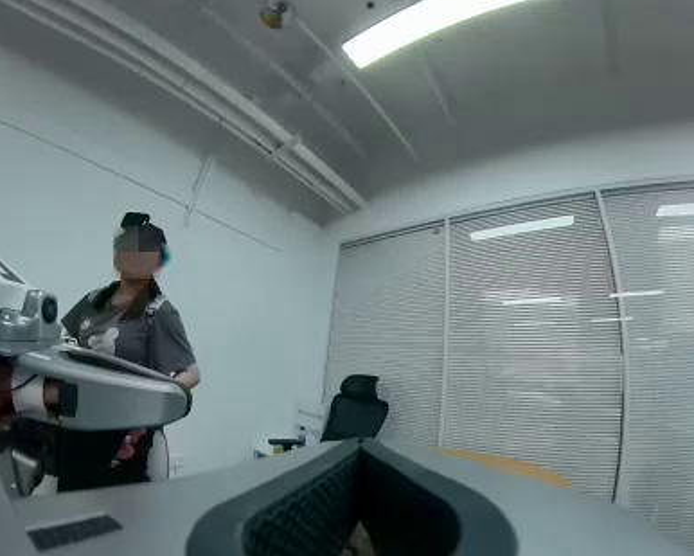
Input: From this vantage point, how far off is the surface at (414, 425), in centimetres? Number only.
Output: 169.4
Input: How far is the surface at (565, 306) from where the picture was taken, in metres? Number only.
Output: 1.341
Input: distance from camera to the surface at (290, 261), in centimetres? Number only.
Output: 255.7
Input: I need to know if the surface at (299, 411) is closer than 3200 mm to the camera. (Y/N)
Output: Y
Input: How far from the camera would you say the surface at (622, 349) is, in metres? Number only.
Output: 1.044
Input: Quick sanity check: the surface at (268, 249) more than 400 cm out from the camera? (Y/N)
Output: N
